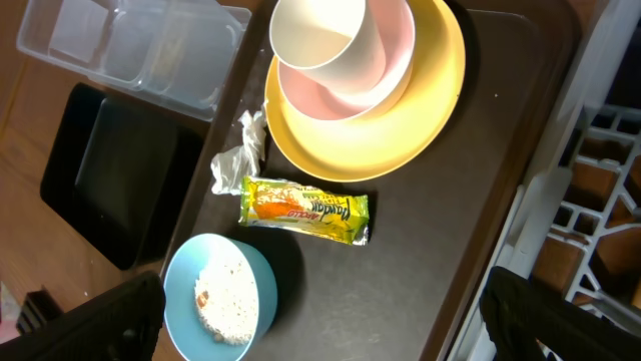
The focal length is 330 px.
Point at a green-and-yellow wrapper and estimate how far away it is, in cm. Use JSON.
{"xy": [283, 205], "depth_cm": 31.2}
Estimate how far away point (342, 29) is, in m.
0.222
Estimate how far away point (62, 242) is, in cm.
52.0
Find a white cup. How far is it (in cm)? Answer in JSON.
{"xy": [324, 30], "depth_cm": 23.1}
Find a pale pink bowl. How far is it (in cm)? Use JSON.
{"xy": [322, 104], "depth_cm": 29.1}
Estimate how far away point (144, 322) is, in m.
0.086
